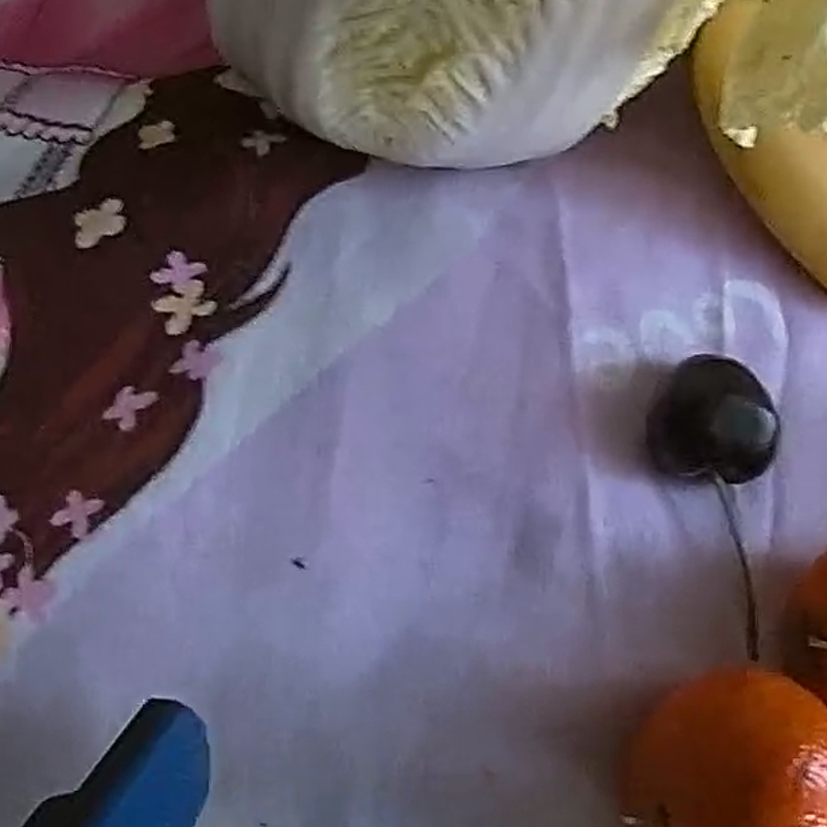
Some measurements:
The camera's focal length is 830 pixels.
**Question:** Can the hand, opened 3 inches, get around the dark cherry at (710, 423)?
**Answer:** Yep

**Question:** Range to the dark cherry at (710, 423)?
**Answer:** 16.0 centimetres

